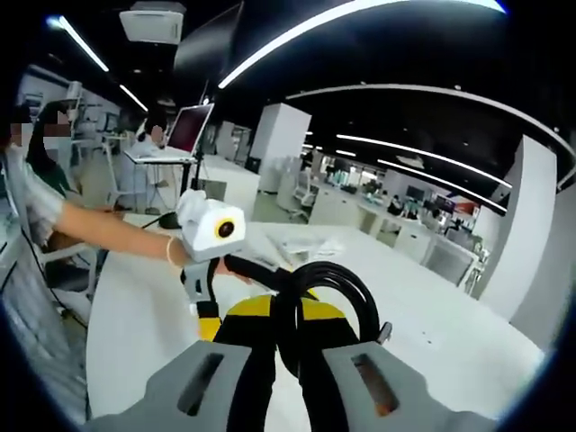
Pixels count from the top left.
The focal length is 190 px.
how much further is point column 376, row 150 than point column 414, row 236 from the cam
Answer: 3.1 m.
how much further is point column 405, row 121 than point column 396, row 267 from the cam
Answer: 2.3 m.
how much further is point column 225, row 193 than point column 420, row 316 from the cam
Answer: 1.7 m.
